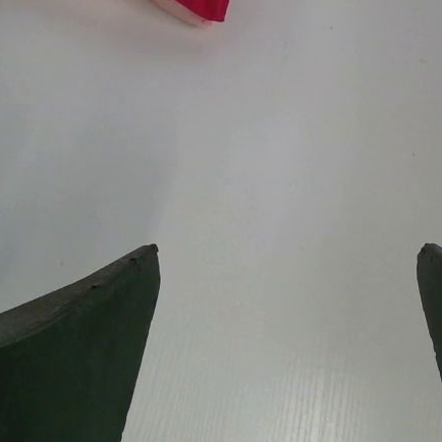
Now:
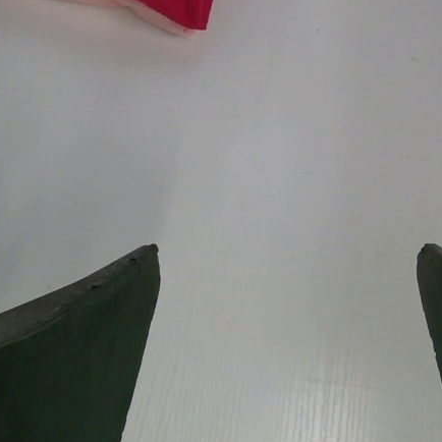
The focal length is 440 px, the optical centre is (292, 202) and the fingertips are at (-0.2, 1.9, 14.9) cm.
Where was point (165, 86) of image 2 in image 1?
[180, 75]
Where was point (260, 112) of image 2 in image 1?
[271, 106]
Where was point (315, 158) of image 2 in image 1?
[322, 155]
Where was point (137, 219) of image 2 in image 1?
[134, 215]
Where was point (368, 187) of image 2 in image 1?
[372, 187]
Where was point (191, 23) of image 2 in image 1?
[210, 15]
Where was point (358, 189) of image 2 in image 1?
[363, 189]
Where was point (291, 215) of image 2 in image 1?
[297, 210]
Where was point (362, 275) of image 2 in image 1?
[363, 273]
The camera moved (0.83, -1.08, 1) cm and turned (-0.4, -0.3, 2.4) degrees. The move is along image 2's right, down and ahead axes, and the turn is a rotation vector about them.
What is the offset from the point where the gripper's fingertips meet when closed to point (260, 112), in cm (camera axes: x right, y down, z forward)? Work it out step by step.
In image 1: (271, 106)
Lens distortion: small
With the camera's turn undone = (271, 106) rotated by (0.4, 0.3, -2.4) degrees = (269, 104)
Disparity in x = 269 − 260 = 9 px, too small to triangulate
Estimated depth ≈ 38.4 cm
Right of the camera = (x − centre x) × depth / focal length = (260 − 292) × 38.4 / 440 = -2.8 cm
Down from the camera = (y − centre y) × depth / focal length = (112 − 202) × 38.4 / 440 = -7.9 cm
From the fingertips = (right, down, depth) − fingertips = (-2.8, -7.9, 38.4) − (-0.2, 1.9, 14.9) = (-2.6, -9.8, 23.5) cm
Is that point where the fingertips would close? no
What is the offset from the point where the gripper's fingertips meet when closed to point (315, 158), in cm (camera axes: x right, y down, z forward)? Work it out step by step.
In image 1: (322, 155)
Lens distortion: small
With the camera's turn undone = (322, 155) rotated by (0.4, 0.3, -2.4) degrees = (322, 151)
Disparity in x = 322 − 315 = 7 px, too small to triangulate
Estimated depth ≈ 38.6 cm
Right of the camera = (x − centre x) × depth / focal length = (315 − 292) × 38.6 / 440 = 2.0 cm
Down from the camera = (y − centre y) × depth / focal length = (158 − 202) × 38.6 / 440 = -3.9 cm
From the fingertips = (right, down, depth) − fingertips = (2.0, -3.9, 38.6) − (-0.2, 1.9, 14.9) = (2.2, -5.8, 23.7) cm
Is that point where the fingertips would close? no
